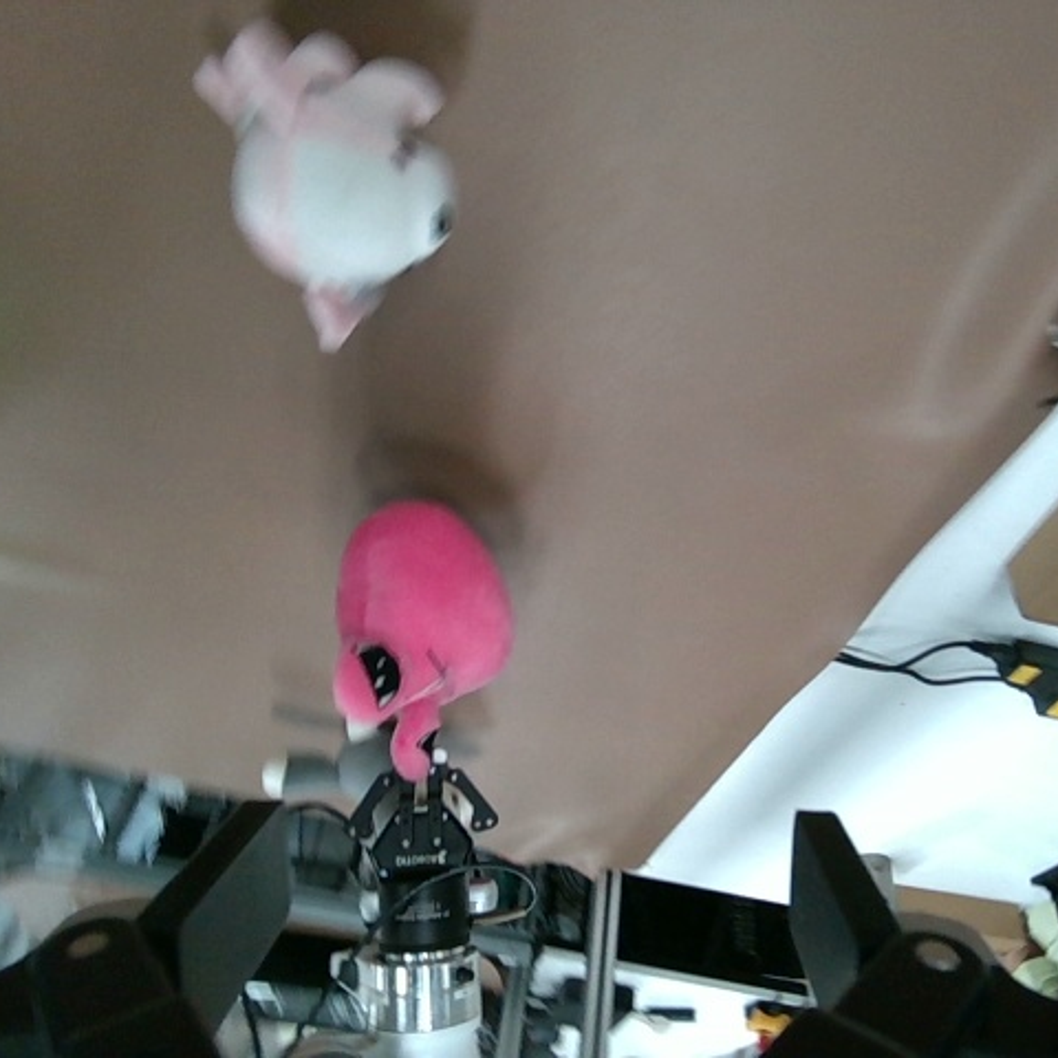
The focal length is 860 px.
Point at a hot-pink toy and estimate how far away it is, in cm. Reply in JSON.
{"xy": [422, 616], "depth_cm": 66.9}
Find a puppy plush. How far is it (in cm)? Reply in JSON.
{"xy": [333, 186], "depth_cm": 44.6}
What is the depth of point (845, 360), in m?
0.640
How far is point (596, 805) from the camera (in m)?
1.262
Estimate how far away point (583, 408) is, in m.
0.701
